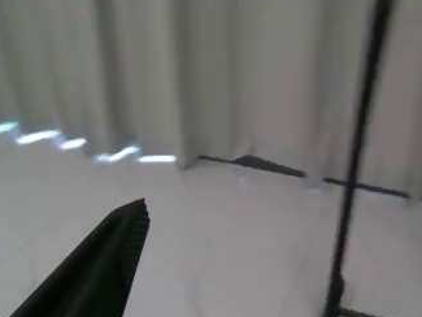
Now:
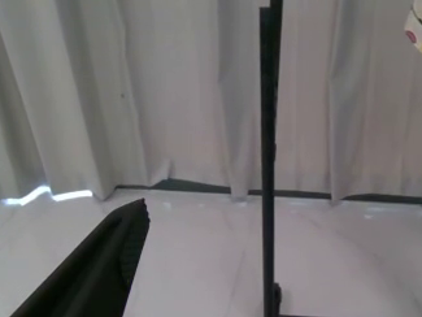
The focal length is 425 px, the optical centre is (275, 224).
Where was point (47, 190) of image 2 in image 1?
[136, 150]
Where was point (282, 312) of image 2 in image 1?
[343, 305]
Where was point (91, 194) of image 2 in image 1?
[174, 160]
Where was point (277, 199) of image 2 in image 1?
[357, 191]
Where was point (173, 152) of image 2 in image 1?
[257, 129]
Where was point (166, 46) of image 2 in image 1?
[266, 23]
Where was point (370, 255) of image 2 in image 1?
out of view
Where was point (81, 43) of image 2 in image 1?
[185, 13]
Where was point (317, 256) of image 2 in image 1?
[386, 255]
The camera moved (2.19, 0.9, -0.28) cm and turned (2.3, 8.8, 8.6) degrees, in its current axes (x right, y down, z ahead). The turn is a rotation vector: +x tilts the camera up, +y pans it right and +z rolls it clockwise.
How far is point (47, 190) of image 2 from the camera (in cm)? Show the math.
Match in image 1: (136, 150)
Lens distortion: small
Corrected for the turn = (136, 150) rotated by (-2.3, -8.8, -8.6) degrees = (51, 191)
Shift in x = 51 - 47 = 4 px, too small to triangulate
Depth ≈ 164.2 cm
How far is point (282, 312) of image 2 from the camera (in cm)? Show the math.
Match in image 1: (343, 305)
Lens distortion: small
Corrected for the turn = (343, 305) rotated by (-2.3, -8.8, -8.6) degrees = (290, 315)
Shift in x = 290 - 282 = 8 px, too small to triangulate
Depth ≈ 113.7 cm
